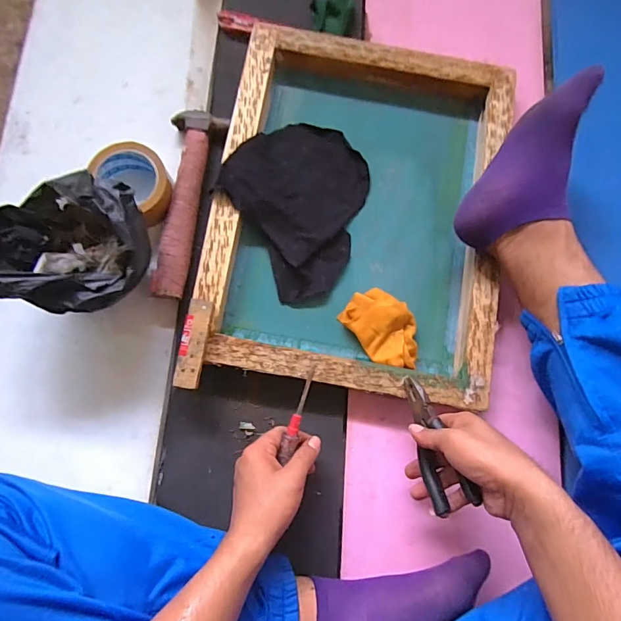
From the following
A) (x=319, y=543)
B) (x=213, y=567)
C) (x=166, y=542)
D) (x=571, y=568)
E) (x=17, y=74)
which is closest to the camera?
(x=571, y=568)

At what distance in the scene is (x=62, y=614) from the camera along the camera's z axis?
358mm

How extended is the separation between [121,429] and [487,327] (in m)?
0.47

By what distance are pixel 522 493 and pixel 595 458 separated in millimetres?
119

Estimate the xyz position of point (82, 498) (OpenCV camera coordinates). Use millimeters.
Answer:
(-236, 195, 437)

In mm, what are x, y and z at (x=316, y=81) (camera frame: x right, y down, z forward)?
(8, -325, 598)

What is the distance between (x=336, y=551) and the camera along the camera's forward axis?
0.51 meters

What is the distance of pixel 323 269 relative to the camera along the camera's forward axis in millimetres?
559

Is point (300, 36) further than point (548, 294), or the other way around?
point (300, 36)

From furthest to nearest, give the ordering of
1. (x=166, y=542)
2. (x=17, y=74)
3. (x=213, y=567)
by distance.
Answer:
(x=17, y=74), (x=166, y=542), (x=213, y=567)

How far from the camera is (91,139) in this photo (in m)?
0.57

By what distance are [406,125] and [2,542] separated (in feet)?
2.17

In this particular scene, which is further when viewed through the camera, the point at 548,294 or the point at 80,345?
the point at 80,345

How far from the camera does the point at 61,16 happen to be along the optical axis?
0.59 m

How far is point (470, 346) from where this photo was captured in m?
0.53

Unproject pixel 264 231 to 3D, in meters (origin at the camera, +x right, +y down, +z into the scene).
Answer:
(-0.060, -0.102, 0.549)

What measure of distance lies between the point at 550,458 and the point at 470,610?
203mm

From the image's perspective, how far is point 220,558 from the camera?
39.0 centimetres

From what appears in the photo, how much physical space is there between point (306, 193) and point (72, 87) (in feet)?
1.15

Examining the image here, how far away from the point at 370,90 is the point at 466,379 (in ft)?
1.38

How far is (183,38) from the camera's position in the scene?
62.0 cm

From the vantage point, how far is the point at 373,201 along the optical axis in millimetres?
585

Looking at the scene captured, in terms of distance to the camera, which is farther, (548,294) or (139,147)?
(139,147)
